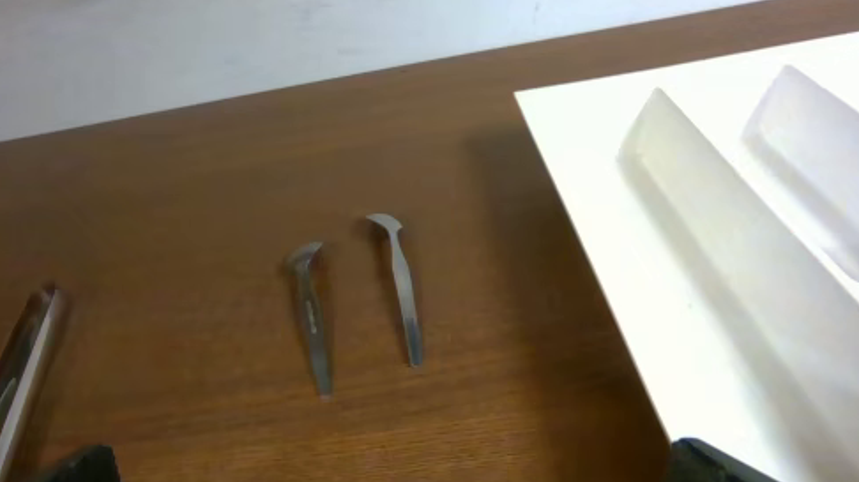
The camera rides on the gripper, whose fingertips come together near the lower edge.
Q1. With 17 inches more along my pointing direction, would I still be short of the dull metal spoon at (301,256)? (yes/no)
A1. No.

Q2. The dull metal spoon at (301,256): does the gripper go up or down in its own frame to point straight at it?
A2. Down.

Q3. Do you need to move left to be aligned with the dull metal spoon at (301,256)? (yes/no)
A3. Yes.

